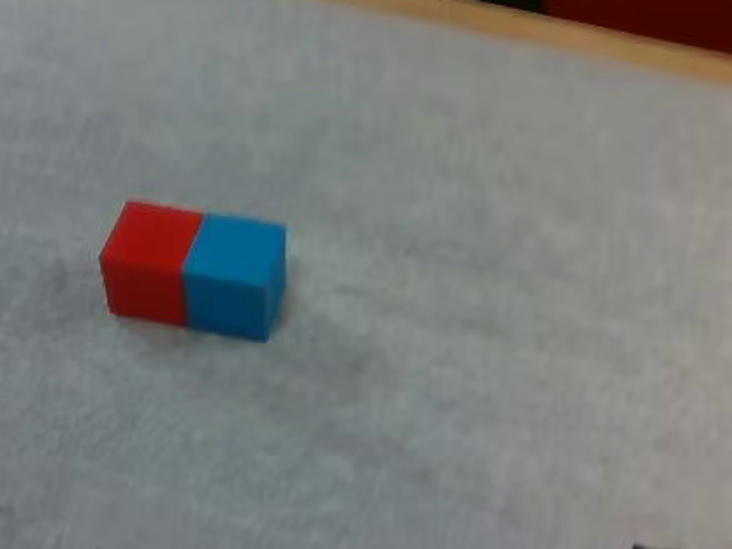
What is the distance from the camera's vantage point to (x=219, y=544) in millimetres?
436

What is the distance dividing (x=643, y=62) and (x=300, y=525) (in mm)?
387

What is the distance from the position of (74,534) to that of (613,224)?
1.046ft

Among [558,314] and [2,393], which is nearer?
[2,393]

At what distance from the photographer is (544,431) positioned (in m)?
0.485

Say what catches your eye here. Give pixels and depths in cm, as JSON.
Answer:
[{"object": "red cube", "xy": [148, 263], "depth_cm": 48.6}]

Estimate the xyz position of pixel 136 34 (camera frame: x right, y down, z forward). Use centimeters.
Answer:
(-14.4, -15.0, 67.4)

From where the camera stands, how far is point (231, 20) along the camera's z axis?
2.261 ft

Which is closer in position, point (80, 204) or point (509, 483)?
point (509, 483)

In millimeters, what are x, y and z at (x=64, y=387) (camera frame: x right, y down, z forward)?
(-139, 52, 485)

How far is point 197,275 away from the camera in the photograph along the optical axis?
48.4 centimetres

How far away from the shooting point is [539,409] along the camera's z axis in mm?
493

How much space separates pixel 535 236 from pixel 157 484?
9.44 inches

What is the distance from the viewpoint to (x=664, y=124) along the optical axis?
2.093 feet

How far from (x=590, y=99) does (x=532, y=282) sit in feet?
0.512

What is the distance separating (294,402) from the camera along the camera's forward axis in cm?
48.8

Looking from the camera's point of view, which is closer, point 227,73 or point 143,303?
point 143,303

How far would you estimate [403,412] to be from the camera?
488 mm
